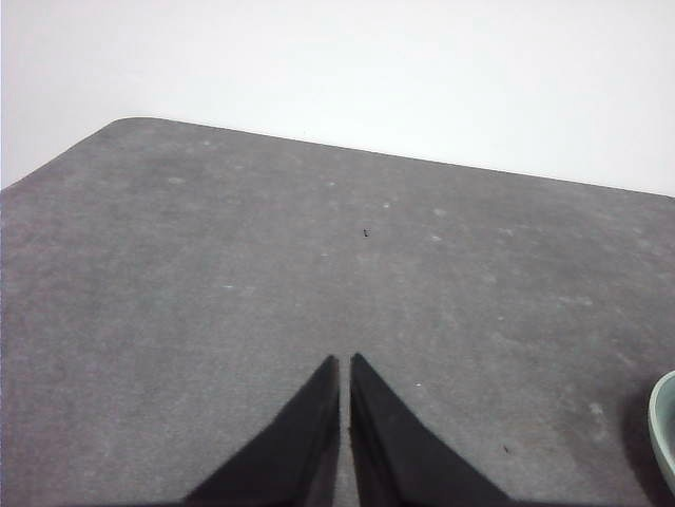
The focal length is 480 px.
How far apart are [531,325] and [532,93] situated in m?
0.433

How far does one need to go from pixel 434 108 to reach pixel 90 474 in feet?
2.039

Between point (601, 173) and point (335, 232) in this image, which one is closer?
point (335, 232)

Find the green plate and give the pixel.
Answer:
(667, 428)

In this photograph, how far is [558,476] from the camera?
0.882 feet

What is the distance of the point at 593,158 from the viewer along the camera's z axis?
748 mm

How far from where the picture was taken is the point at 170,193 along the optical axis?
49.8 centimetres

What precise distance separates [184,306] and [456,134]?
0.518m

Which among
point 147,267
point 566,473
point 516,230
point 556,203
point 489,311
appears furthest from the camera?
point 556,203

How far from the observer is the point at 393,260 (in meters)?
0.453

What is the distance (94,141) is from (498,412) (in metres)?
0.558

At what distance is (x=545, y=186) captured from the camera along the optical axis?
719 mm

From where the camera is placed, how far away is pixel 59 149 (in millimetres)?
711

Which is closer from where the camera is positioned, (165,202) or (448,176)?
(165,202)

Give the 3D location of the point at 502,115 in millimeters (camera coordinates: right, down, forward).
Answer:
(231, -204, 709)

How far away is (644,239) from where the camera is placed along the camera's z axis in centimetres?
60.1

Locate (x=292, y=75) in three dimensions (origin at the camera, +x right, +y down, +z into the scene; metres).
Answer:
(-0.074, -0.249, 0.669)

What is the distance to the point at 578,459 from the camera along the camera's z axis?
0.282 m
